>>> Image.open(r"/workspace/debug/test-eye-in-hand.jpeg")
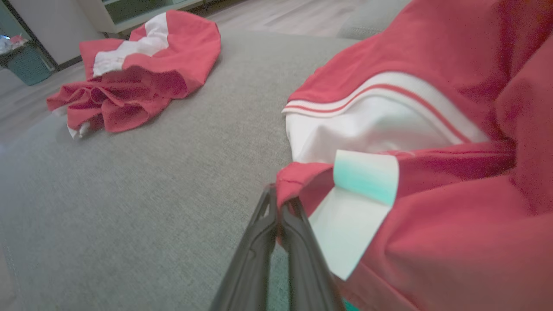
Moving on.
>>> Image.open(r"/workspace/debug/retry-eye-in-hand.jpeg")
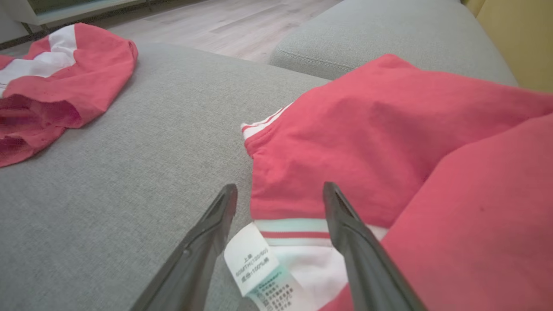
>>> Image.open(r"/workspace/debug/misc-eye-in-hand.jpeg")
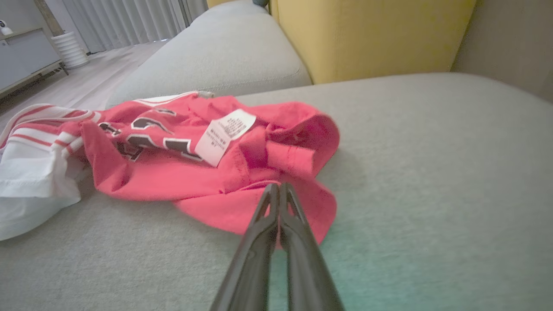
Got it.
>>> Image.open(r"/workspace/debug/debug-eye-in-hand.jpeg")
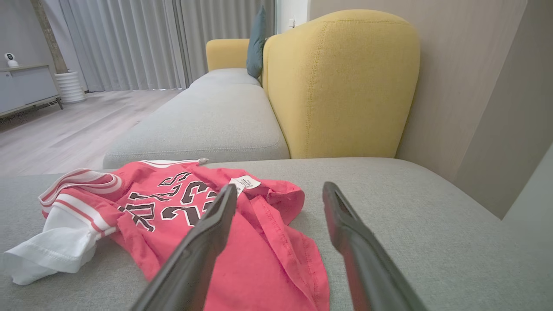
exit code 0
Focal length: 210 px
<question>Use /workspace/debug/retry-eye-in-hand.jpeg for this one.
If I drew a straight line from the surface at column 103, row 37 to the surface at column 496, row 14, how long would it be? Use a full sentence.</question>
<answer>The surface at column 103, row 37 and the surface at column 496, row 14 sit about 48.5 inches from each other.</answer>
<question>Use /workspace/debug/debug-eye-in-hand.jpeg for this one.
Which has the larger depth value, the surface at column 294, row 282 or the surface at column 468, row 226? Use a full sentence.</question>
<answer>Of the surface at column 294, row 282 and the surface at column 468, row 226, the one with the larger depth is the surface at column 468, row 226.</answer>
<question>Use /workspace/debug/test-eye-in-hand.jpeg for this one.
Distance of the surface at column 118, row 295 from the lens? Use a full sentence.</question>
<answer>The z-distance from the camera to the surface at column 118, row 295 is 4.8 inches.</answer>
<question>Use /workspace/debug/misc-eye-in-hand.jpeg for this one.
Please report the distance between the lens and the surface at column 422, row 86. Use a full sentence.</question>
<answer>Along the camera's viewing axis, the surface at column 422, row 86 is 12.4 inches out.</answer>
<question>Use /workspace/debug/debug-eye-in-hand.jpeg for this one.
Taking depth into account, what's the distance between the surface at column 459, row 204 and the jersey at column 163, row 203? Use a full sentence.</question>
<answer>The actual distance between the surface at column 459, row 204 and the jersey at column 163, row 203 is close to 18.4 inches.</answer>
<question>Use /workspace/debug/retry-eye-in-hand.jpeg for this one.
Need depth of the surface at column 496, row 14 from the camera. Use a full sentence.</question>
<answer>The surface at column 496, row 14 sits 29.1 inches from the camera.</answer>
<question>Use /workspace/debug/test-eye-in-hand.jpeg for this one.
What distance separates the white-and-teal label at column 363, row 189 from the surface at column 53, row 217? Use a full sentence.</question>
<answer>The 3D distance between the white-and-teal label at column 363, row 189 and the surface at column 53, row 217 comes to 9.4 inches.</answer>
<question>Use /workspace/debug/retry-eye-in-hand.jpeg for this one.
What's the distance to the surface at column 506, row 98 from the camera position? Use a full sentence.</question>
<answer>The camera is separated from the surface at column 506, row 98 by 4.5 inches.</answer>
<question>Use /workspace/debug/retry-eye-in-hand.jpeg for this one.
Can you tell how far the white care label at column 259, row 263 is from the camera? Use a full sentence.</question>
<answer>The distance from the camera to the white care label at column 259, row 263 is 4.5 inches.</answer>
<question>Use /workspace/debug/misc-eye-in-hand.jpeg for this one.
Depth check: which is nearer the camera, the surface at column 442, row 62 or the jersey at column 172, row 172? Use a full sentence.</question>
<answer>Of the jersey at column 172, row 172 and the surface at column 442, row 62, the one nearer the lens is the jersey at column 172, row 172.</answer>
